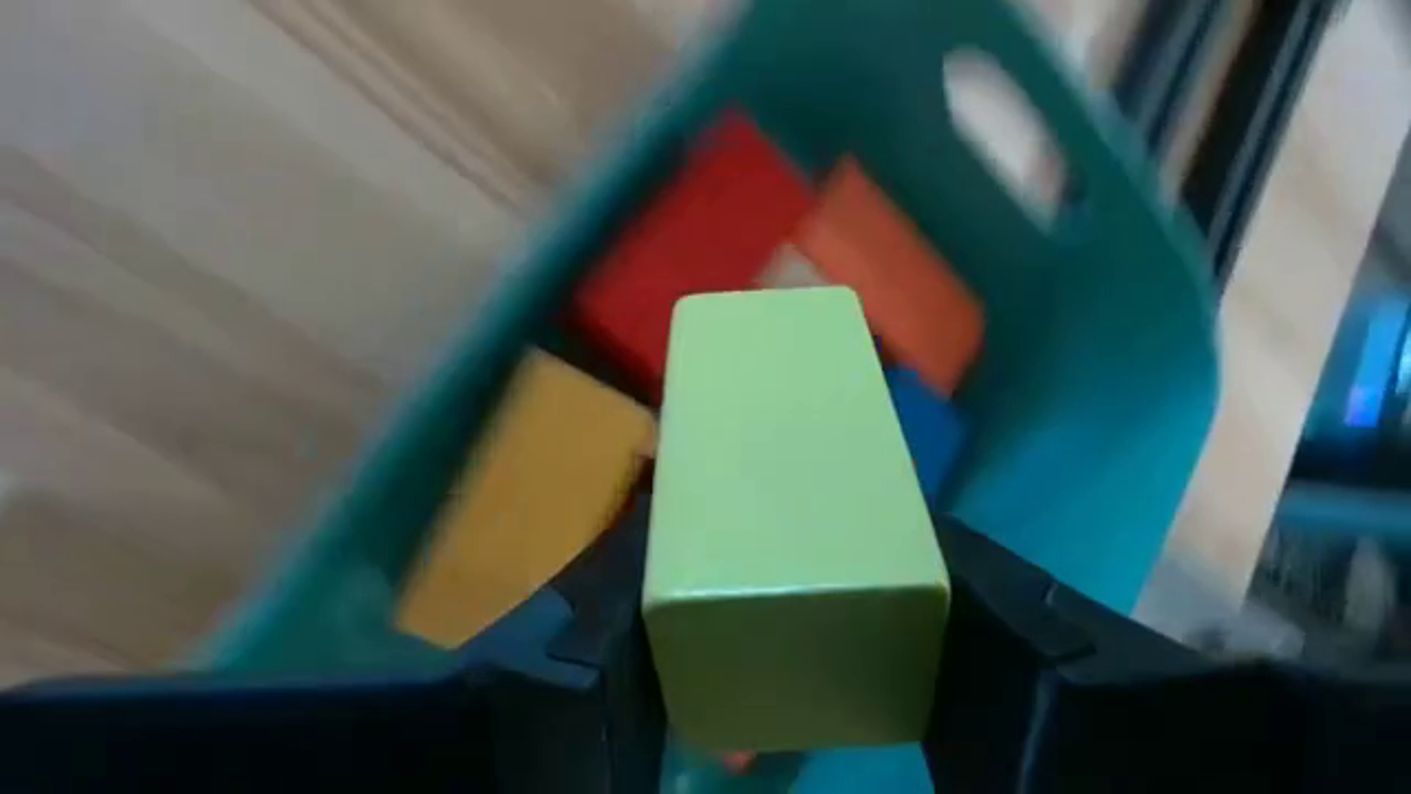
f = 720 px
Prompt: Someone ordered these by distance from the lens, farthest first: the blue block at (933, 426), then the light green block at (796, 596). Is that correct or wrong? Return JSON.
Response: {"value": "correct"}

Prompt: If the gripper ignored the item closer to the image's bottom edge, which of the light green block at (796, 596) or the blue block at (933, 426) would it pick? Return JSON.
Response: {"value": "the blue block"}

Prompt: If the blue block at (933, 426) is ranked as less distant from the camera than the light green block at (796, 596), is that ranking wrong or correct? Return JSON.
Response: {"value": "wrong"}

